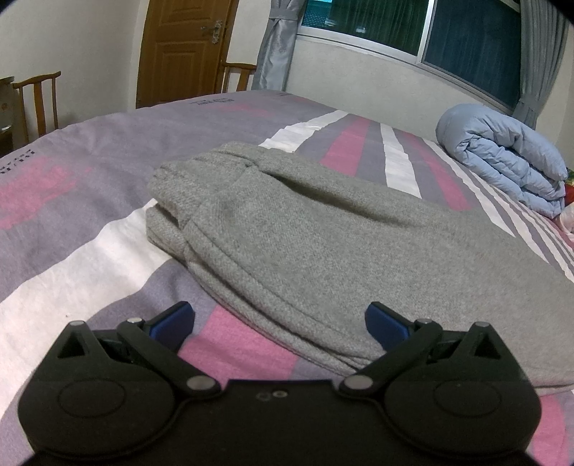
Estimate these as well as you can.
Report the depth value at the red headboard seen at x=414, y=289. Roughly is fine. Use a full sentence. This image doesn't seem to have a red headboard in it.
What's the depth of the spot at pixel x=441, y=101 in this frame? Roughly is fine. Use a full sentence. The depth of the spot at pixel x=441, y=101 is 127cm.
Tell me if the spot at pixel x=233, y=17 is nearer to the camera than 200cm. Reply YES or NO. YES
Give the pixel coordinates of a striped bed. x=90, y=251
